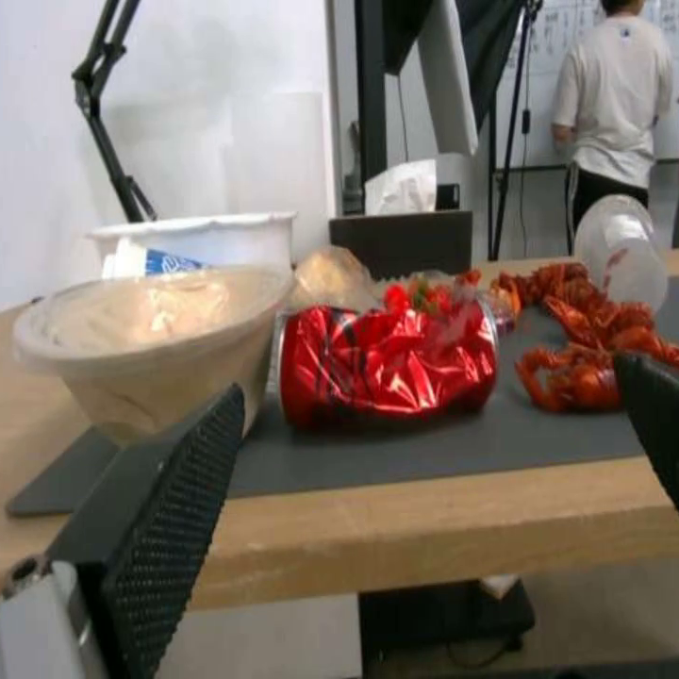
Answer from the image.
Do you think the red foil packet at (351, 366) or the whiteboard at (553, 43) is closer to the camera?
red foil packet
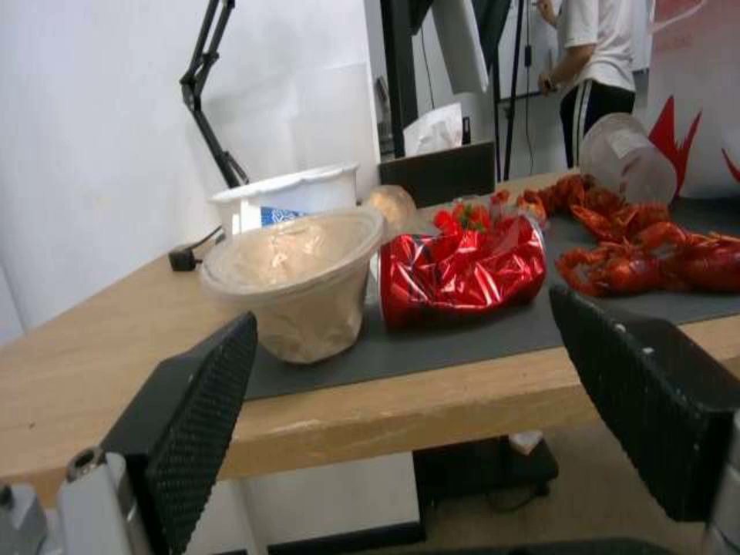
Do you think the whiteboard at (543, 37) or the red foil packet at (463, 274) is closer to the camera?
red foil packet
